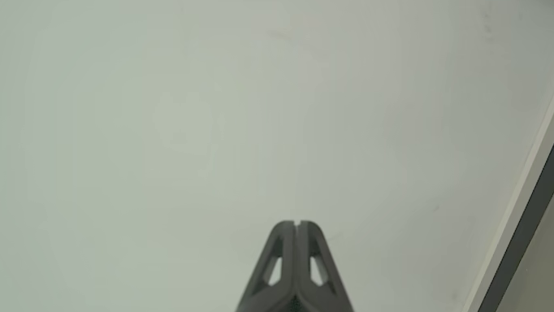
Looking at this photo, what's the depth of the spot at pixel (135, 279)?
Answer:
about 0.709 m
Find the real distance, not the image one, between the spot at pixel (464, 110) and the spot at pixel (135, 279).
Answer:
about 0.620 m
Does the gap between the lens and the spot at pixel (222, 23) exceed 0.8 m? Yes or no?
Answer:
no
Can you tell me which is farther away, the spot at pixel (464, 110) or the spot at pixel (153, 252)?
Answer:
the spot at pixel (153, 252)
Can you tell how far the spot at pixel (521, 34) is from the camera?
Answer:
about 0.540 m
